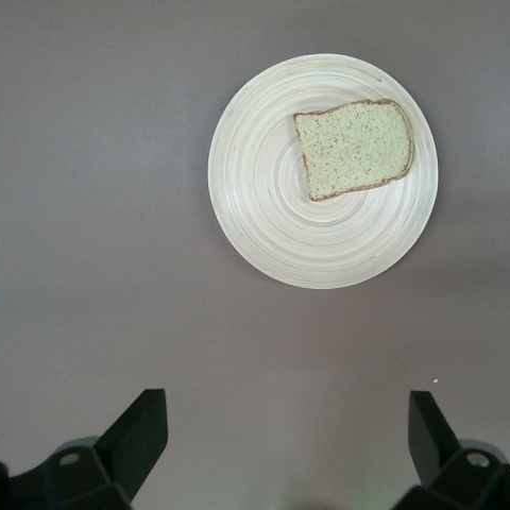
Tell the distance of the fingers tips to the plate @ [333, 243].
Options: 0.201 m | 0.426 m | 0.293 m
0.426 m
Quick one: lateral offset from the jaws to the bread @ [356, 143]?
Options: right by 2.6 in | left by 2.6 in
right by 2.6 in
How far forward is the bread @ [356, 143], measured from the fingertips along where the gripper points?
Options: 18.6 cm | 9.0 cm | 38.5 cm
38.5 cm
